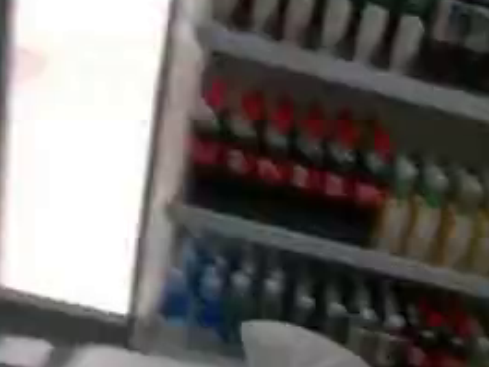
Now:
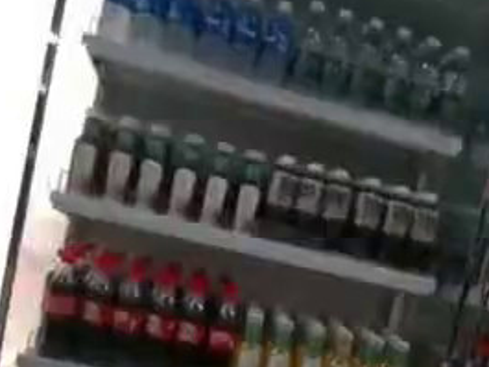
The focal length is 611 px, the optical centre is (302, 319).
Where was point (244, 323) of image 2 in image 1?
[394, 177]
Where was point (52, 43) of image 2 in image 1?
out of view
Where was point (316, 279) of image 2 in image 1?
[471, 124]
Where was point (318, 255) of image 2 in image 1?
[484, 103]
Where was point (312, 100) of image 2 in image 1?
out of view
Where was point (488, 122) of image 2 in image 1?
out of view
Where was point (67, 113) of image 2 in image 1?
out of view
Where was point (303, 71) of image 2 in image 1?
out of view
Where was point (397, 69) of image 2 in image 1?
out of view
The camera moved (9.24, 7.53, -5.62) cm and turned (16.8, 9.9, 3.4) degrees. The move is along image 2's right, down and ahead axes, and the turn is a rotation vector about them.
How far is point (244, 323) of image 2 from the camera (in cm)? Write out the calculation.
Same point in image 1: (394, 177)
Lens distortion: small
Corrected for the turn = (394, 177) rotated by (-16.8, -9.9, -3.4) degrees = (283, 358)
Shift in x = 283 − 244 = 39 px
Pixels from centre = 283 − 302 = -19 px
Depth = (focal length × move right − pixels from centre × move ahead) ÷ shift = (611 × 9.24 − (-19) × (-5.62)) ÷ 39 = (5645.64 − 106.78) ÷ 39 = 5538.86 ÷ 39 = 142.0 cm
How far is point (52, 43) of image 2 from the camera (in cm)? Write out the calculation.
Same point in image 1: out of view, so can't triangulate
Depth ≈ 118.0 cm
